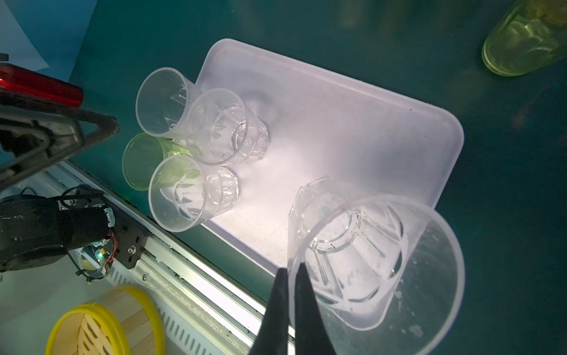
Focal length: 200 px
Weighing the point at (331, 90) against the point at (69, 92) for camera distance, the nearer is the point at (331, 90).
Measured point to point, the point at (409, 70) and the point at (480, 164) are 13.4 centimeters apart.
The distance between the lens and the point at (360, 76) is 27.4 centimeters.
